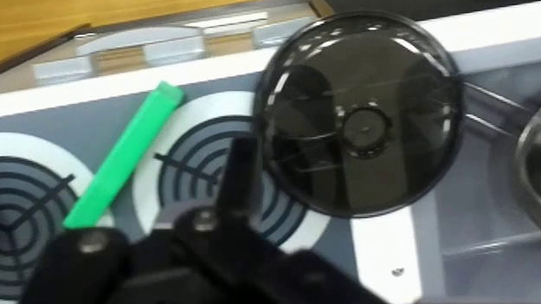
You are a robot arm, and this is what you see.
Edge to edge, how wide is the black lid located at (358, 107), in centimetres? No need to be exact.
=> Somewhere near 12 cm.
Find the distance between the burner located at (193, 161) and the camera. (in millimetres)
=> 369 mm.
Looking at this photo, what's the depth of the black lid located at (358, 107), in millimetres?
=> Maybe 348 mm.
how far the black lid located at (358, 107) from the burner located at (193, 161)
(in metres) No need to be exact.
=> My estimate is 0.10 m.
